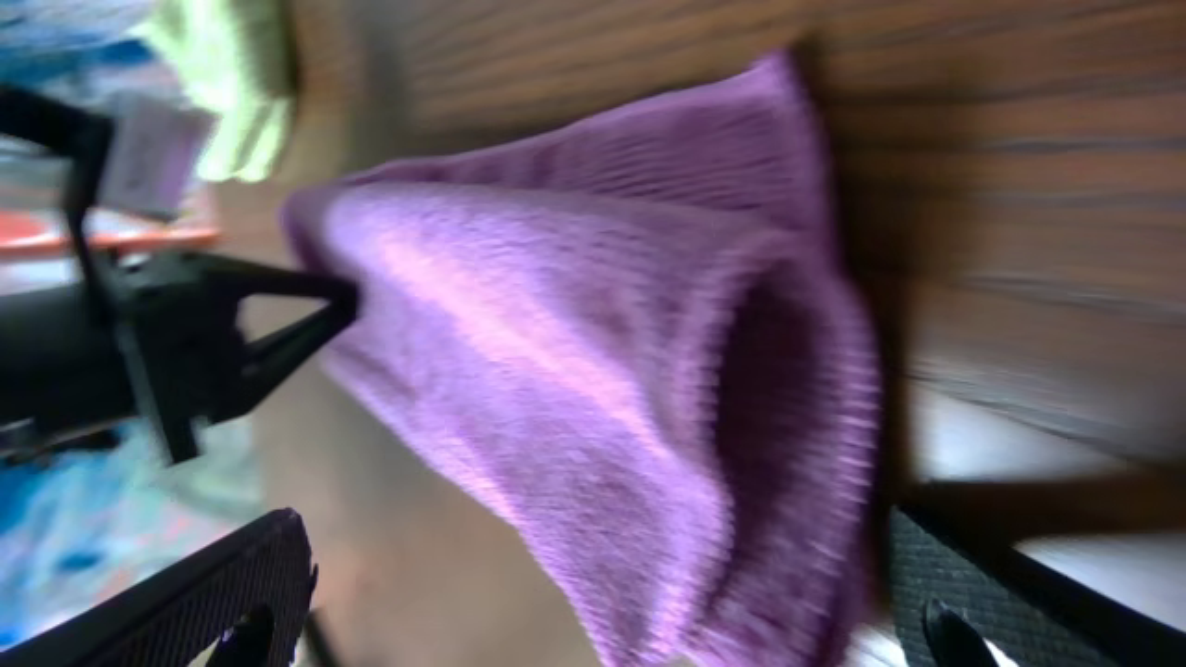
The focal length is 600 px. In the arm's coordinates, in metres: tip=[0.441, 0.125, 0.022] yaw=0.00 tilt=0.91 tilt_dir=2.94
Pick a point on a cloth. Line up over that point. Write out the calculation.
Cloth: at (219, 37)
Going straight down, the gripper lands at: (752, 470)
Error right in the image ≈ -0.389 m
Error up in the image ≈ 0.133 m
Image right, in the arm's axes = (cos(yaw), sin(yaw)) = (cos(0.00), sin(0.00)) = (1.000, 0.000)
Image up, in the arm's axes = (-sin(yaw), cos(yaw)) = (0.000, 1.000)
Move = error right × image right + error up × image up = -0.389 × (1.000, 0.000) + 0.133 × (0.000, 1.000) = (-0.389, 0.133) m
Goal = tip + move = (0.441, 0.125) + (-0.389, 0.133) = (0.052, 0.258) m
Length of the move = √((-0.389)² + 0.133²) = 0.411 m
Already lined up (within 0.02 m)? 0.411 ≥ 0.02, so no
